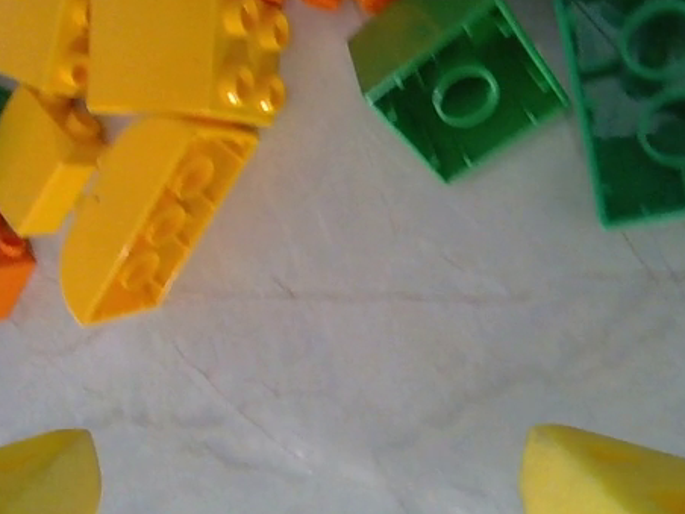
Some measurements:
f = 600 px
Input: If sunlight bounced off a mirror at the long green brick at <669, 37> and landed on the rounded yellow brick at <153, 219>, which way in the frame would the reflected light travel, left or right?
Options: left | right
Output: left
Input: If this photo were mirrored by mistake, on which side of the square yellow brick at <184, 43> would the smaller green brick at <461, 65> appear, right or left?
Options: left | right
Output: left
Input: To slide the smaller green brick at <461, 65> to the nearest side edge of the photo, which way should it move, right or left?
Options: left | right
Output: right
Input: After the square yellow brick at <184, 43> and the long green brick at <669, 37> trade places, the square yellow brick at <184, 43> ends up on which side of where it started in the image, right or left?
Options: right | left
Output: right
